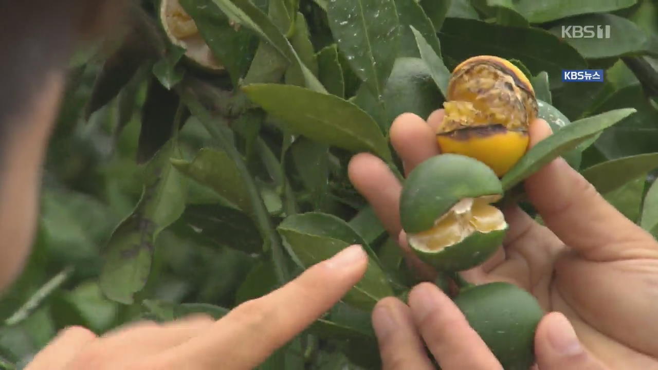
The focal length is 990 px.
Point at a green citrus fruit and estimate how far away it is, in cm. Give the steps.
Location: (453, 212)
Opposite edges: (443, 154), (462, 270)
Apparent size = sqrt((462 - 443)^2 + (270 - 154)^2) = 118 px
Actual size ≈ 5.1 cm
Depth = focal length * actual size / apparent size = 990 * 5.1 / 118 = 42.8 cm
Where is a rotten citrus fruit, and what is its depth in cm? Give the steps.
Location: (488, 112)
Opposite edges: (488, 164), (489, 55)
Apparent size = sqrt((489 - 488)^2 + (164 - 55)^2) = 109 px
Actual size ≈ 5.2 cm
Depth = focal length * actual size / apparent size = 990 * 5.2 / 109 = 47.2 cm
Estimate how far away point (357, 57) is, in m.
0.497
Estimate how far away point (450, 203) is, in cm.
42.7
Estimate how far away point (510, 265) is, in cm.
55.9
